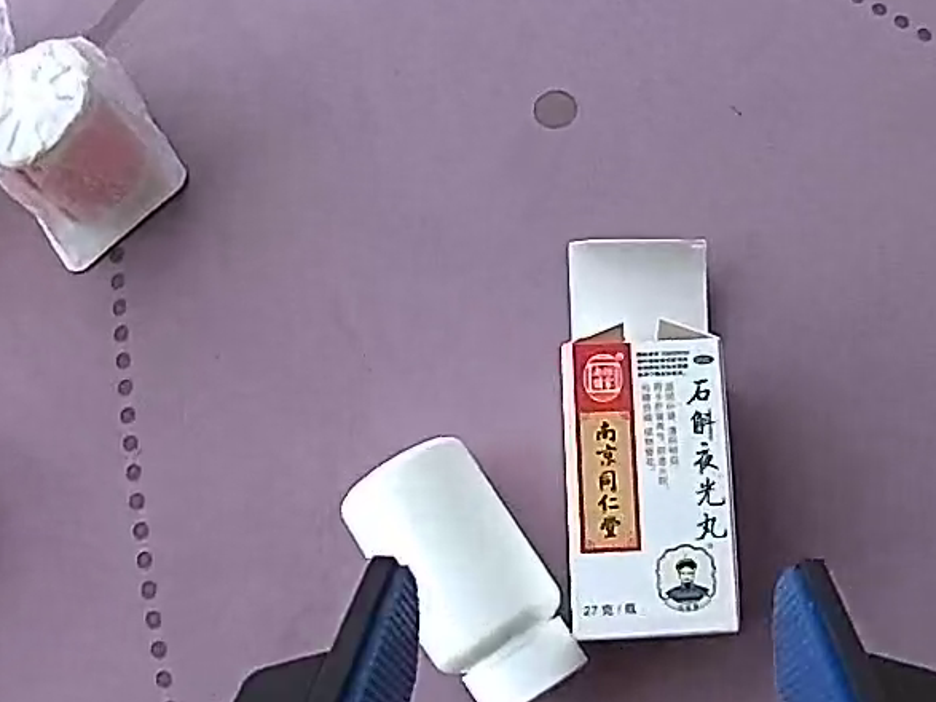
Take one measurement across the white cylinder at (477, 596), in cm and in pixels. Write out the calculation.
Real size ≈ 8.3 cm
Endpoints: (391, 458), (539, 694)
Size in the image = √((539 - 391)² + (694 - 458)²) = 279 px
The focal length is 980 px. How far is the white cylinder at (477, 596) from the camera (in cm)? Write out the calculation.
Depth = focal length × real size / size in the image = 980 × 8.3 / 279 = 29.2 cm
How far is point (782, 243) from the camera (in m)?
0.352
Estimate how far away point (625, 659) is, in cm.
31.2
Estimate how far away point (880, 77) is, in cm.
37.0
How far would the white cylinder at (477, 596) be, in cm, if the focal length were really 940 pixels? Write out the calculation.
Depth = focal length × real size / size in the image = 940 × 8.3 / 279 = 28.0 cm
